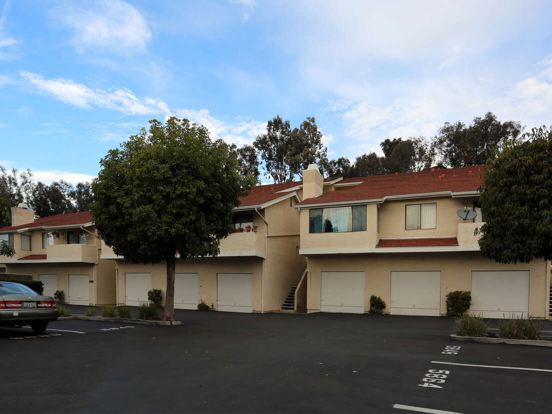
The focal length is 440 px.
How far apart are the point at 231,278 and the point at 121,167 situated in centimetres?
1031

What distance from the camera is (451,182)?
22.3 metres

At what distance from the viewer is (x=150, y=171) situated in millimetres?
15283

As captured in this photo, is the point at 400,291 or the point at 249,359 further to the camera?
the point at 400,291

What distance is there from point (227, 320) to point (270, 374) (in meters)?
11.1

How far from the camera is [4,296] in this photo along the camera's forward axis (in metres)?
12.0

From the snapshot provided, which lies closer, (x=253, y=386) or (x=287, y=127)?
(x=253, y=386)

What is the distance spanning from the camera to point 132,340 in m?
12.2

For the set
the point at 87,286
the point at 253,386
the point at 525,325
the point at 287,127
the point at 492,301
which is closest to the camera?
the point at 253,386

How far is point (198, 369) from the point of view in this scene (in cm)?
827

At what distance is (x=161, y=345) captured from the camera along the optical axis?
11.3 meters

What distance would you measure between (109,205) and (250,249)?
817 cm

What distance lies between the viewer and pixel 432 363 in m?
9.00

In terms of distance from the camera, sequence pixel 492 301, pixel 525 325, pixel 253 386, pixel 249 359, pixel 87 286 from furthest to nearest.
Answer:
pixel 87 286 → pixel 492 301 → pixel 525 325 → pixel 249 359 → pixel 253 386

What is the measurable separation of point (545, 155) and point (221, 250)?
15.5m

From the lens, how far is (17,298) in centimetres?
1220

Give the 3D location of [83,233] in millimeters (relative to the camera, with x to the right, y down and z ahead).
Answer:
(-13407, 1809, 30557)

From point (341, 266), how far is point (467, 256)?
6099mm

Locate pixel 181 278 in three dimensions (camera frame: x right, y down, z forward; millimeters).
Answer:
(-5574, 4216, 25910)

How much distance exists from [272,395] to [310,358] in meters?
3.18

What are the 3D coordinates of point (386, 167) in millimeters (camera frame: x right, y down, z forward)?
(11907, -4278, 47655)

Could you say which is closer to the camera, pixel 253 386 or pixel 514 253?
pixel 253 386

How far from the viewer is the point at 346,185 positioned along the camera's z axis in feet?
100
